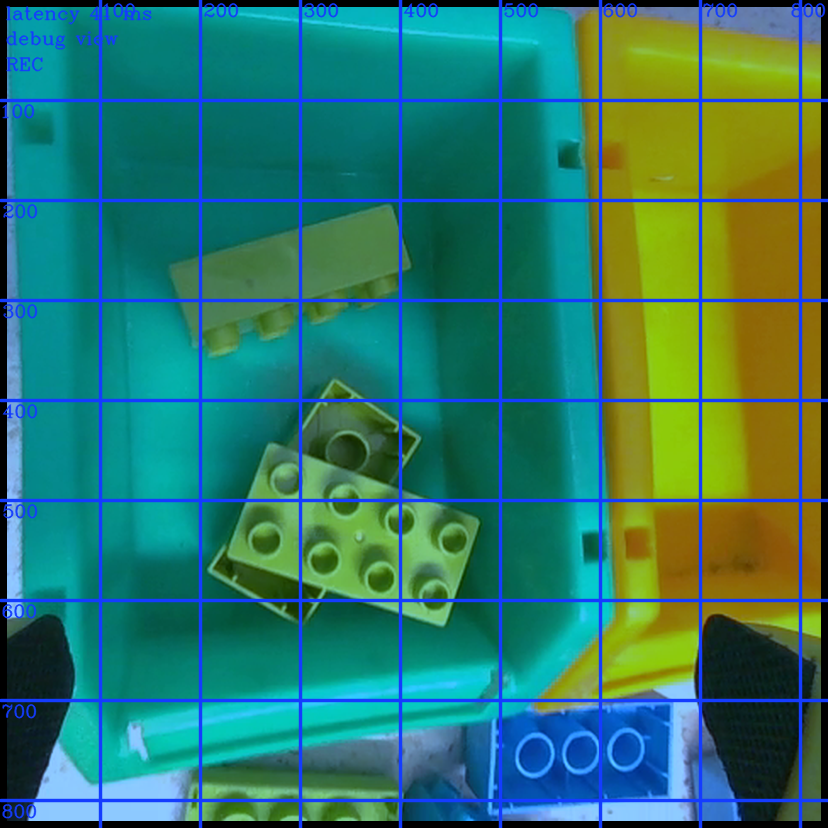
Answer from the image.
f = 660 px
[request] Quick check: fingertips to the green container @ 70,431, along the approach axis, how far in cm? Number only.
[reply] 3.9
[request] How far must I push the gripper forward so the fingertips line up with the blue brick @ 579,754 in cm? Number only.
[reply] 6.9
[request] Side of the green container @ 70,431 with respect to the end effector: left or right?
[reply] left
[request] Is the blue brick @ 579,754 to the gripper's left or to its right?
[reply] right
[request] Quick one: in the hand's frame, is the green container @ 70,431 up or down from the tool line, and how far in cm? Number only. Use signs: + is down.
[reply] -1.4
